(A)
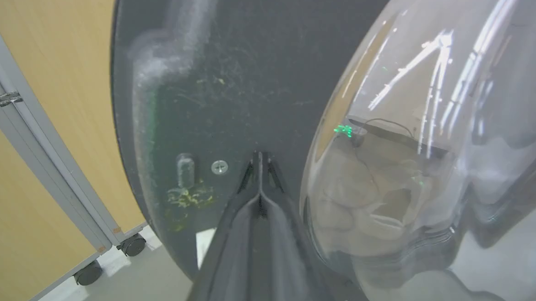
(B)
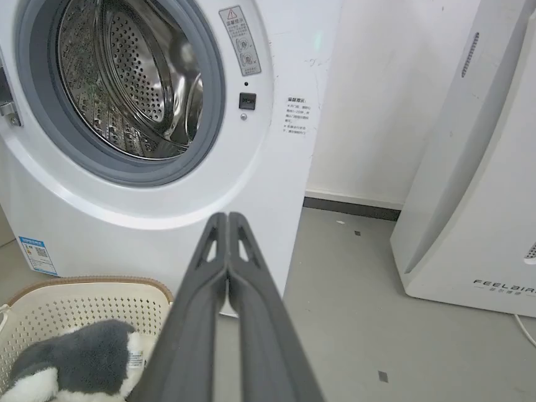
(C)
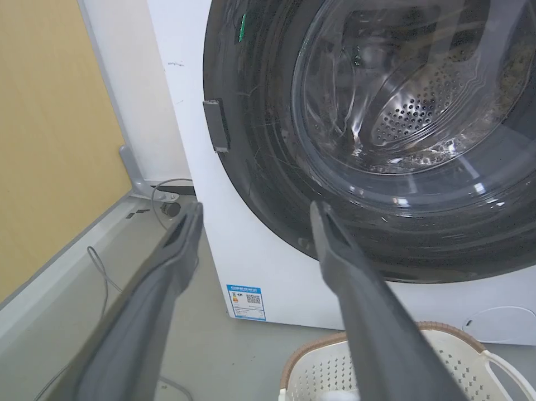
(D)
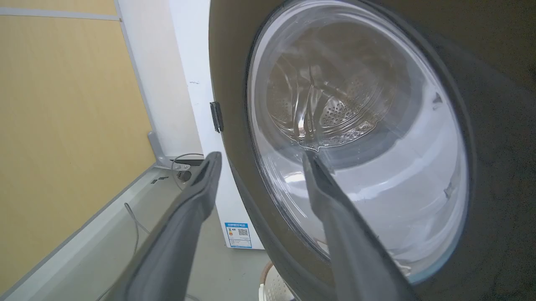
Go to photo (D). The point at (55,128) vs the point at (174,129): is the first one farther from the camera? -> No
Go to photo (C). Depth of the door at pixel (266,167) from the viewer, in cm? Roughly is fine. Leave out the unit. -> 34
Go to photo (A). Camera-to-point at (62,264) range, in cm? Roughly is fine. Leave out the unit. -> 49
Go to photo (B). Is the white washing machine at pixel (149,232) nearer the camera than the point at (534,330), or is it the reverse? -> white washing machine at pixel (149,232)
